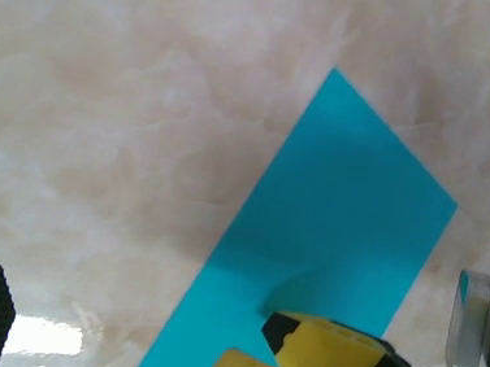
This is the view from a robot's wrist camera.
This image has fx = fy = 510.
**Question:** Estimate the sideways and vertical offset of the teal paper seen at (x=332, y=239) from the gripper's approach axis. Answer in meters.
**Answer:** right 0.044 m, then down 0.134 m

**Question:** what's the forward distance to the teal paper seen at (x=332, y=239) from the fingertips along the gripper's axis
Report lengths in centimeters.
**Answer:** about 17.3 cm

